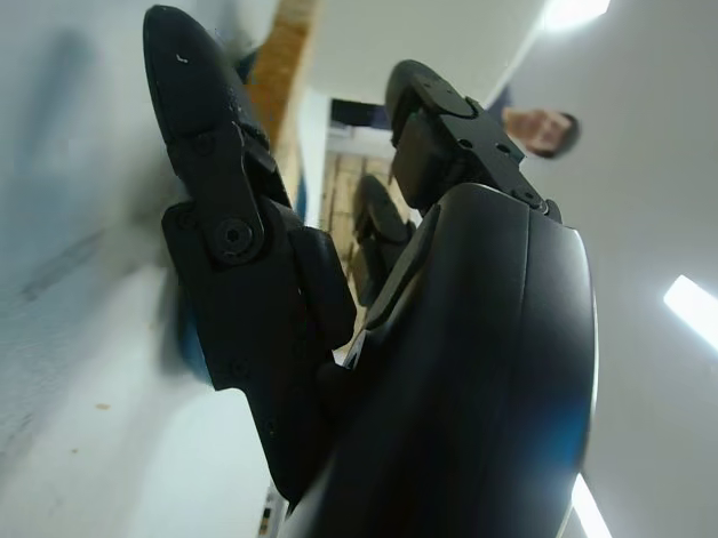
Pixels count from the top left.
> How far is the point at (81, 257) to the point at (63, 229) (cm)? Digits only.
1.0
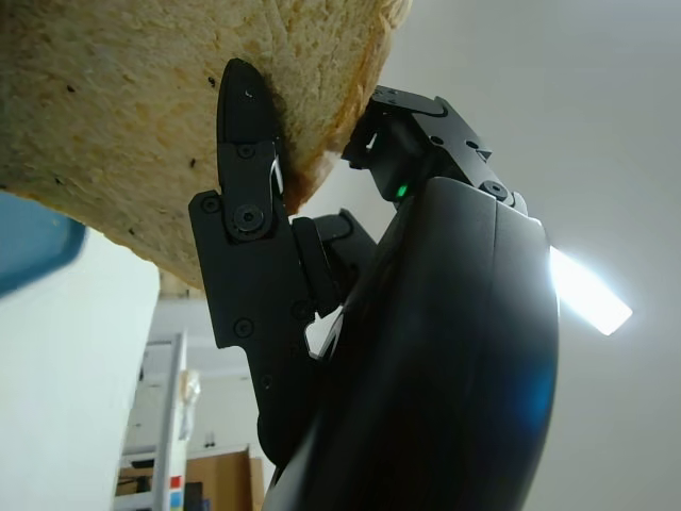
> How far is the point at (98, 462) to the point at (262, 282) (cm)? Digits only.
45.1
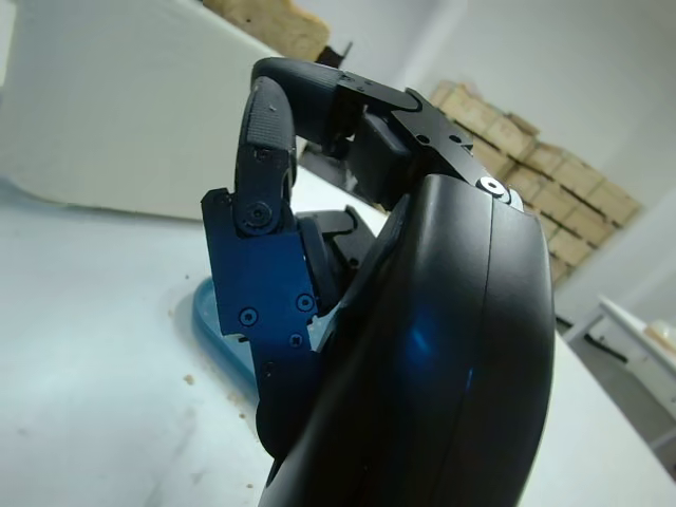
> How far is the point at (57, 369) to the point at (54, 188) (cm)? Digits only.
12.9
